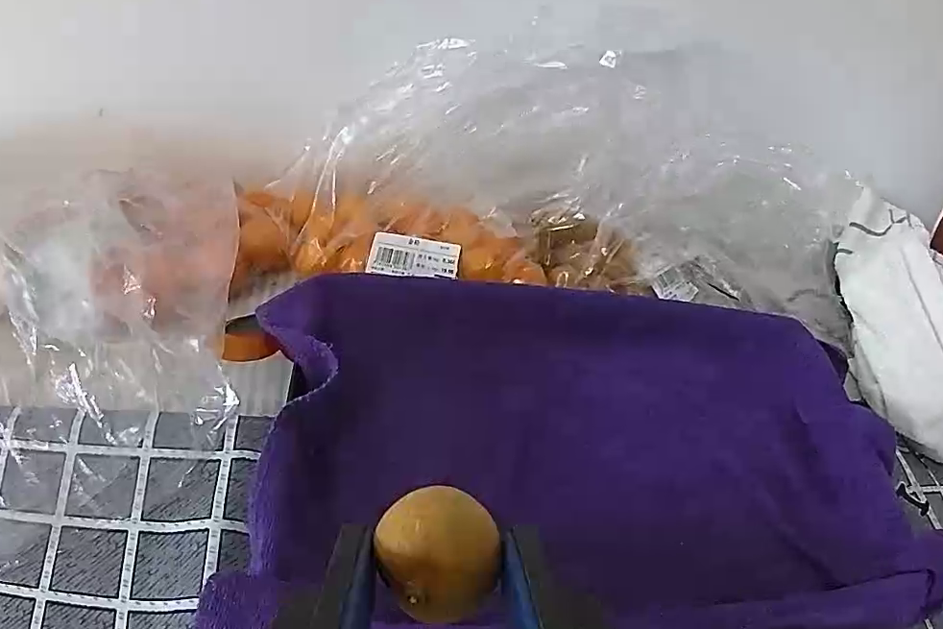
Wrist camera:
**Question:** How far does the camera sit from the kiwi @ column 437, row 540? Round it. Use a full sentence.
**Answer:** Relative to the camera, the kiwi @ column 437, row 540 sits at a depth of 11 cm.

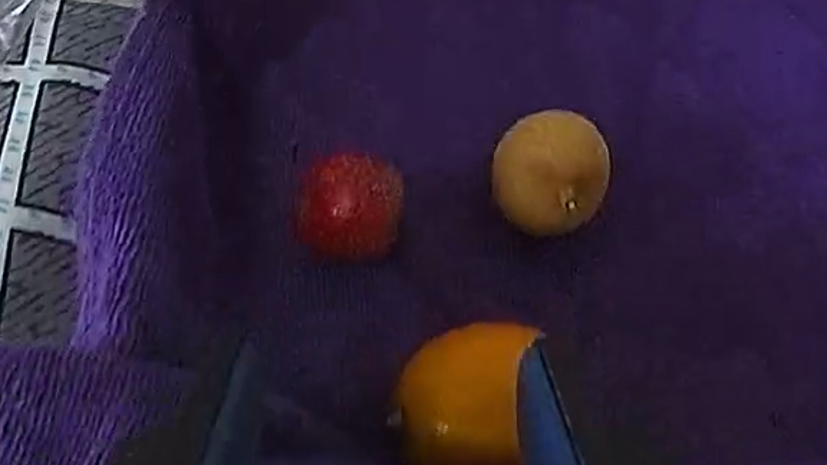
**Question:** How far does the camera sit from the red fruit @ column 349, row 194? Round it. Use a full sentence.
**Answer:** Relative to the camera, the red fruit @ column 349, row 194 sits at a depth of 17 cm.

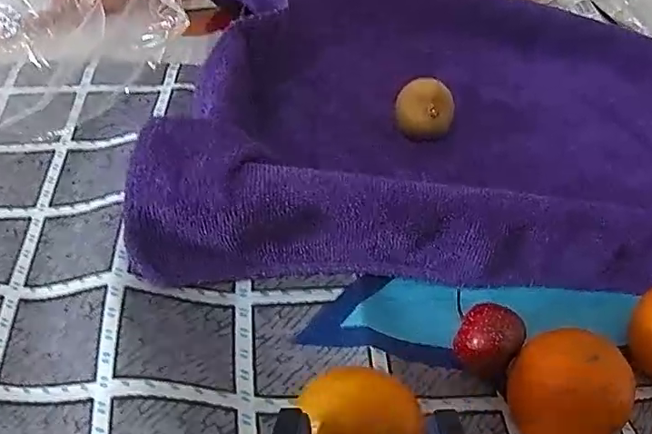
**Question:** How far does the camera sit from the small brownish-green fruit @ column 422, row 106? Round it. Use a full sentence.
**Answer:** Relative to the camera, the small brownish-green fruit @ column 422, row 106 sits at a depth of 23 cm.

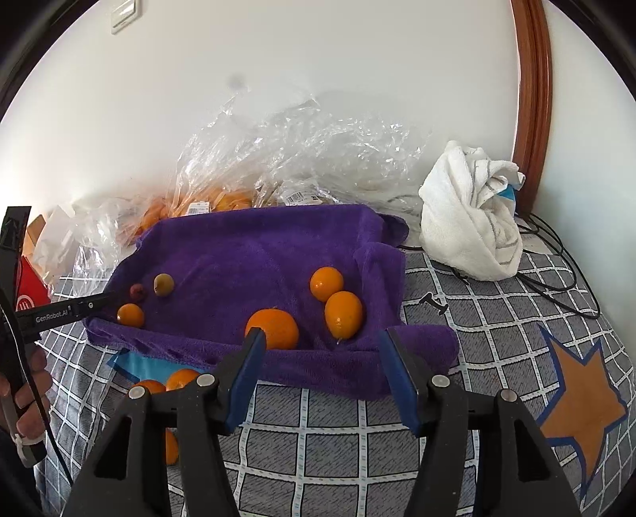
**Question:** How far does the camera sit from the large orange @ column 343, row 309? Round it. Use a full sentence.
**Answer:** Relative to the camera, the large orange @ column 343, row 309 sits at a depth of 19 cm.

